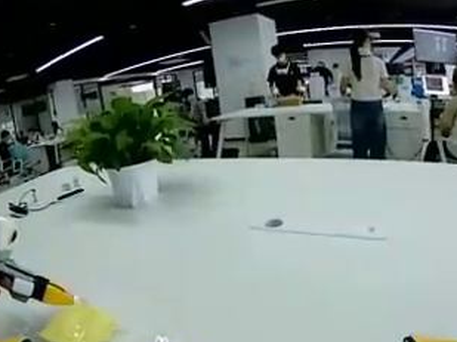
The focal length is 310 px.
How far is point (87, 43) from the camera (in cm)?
470.6
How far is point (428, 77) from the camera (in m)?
2.521
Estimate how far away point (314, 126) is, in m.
3.139
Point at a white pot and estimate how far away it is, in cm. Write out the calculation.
Pixel: (135, 185)
Edge pixels: (112, 191), (157, 181)
Apparent span = √((157 - 112)² + (191 - 181)²) = 46 px
Physical span ≈ 13.8 cm
Distance = focal length · physical span / apparent span = 310 · 13.8 / 46 = 93.0 cm
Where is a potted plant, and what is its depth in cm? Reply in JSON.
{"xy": [132, 136], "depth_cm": 81.7}
